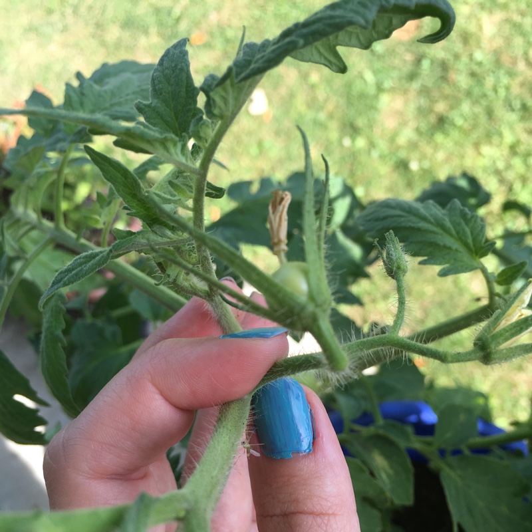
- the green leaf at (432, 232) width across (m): 0.018
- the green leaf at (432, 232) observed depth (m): 0.200
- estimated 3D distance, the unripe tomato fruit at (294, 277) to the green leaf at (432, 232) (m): 0.075
